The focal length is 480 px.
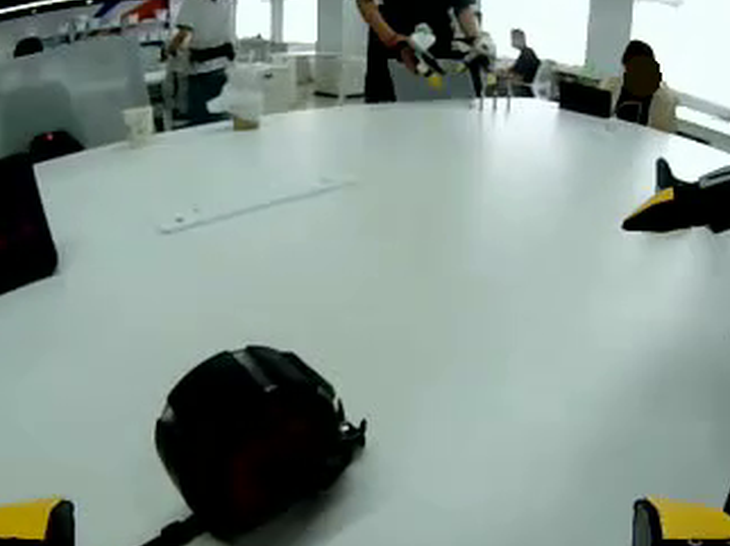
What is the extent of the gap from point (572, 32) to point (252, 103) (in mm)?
5711

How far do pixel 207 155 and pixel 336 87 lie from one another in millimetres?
5753

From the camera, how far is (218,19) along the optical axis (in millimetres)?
2638

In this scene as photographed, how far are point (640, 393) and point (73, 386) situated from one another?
42.1 centimetres

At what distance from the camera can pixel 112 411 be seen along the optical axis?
11.02 inches

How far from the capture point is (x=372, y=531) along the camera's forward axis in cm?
22.0

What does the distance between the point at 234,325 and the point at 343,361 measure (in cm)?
9.9

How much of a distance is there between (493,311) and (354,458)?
199 millimetres

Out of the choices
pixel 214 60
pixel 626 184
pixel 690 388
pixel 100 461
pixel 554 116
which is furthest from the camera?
pixel 214 60

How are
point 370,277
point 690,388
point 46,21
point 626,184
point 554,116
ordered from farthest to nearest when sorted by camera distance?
point 46,21 → point 554,116 → point 626,184 → point 370,277 → point 690,388

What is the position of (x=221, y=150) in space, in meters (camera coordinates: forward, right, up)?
(0.889, -0.281, 0.241)

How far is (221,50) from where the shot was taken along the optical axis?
2746 mm

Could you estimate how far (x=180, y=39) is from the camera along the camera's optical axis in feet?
8.73

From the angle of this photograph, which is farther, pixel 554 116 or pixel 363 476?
pixel 554 116

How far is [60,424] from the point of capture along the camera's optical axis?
0.862 ft

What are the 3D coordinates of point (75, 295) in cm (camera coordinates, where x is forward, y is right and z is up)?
(40.5, -28.0, -2.0)

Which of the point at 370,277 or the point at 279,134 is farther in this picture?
the point at 279,134

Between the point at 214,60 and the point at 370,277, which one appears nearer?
the point at 370,277

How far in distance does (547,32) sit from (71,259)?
6.46 meters

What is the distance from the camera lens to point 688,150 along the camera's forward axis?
1.34 meters

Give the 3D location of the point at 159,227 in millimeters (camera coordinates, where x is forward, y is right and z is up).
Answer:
(549, -251, 57)

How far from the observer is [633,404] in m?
0.30

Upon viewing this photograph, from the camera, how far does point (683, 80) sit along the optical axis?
4.28m
